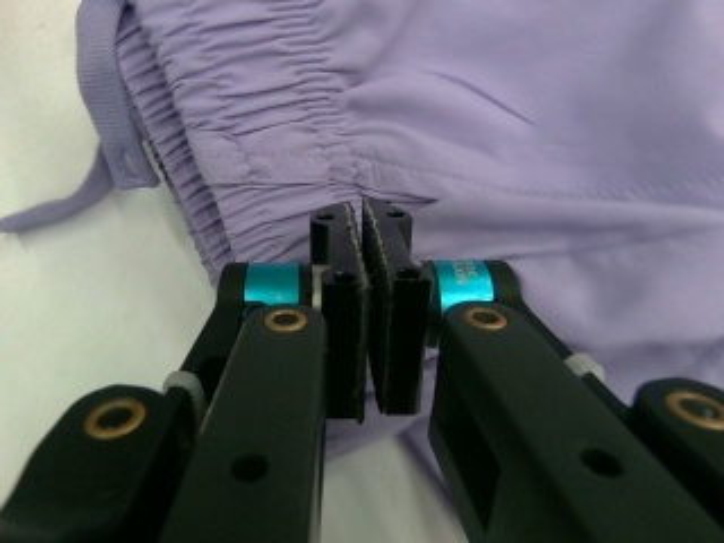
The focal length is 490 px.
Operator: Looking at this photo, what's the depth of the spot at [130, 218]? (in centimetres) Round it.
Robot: 15 centimeters, roughly.
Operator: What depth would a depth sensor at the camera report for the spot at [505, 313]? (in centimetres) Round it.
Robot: The depth is 8 centimeters.
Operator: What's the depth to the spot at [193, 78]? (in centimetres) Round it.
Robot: About 13 centimeters from the camera.
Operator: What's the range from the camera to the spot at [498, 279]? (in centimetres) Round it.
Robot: Its depth is about 9 centimeters.
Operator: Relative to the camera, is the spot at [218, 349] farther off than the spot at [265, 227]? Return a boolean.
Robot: false
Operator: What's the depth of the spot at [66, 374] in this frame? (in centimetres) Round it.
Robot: Looks like 14 centimeters.
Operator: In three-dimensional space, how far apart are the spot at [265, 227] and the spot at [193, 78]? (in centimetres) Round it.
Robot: ~4 centimeters
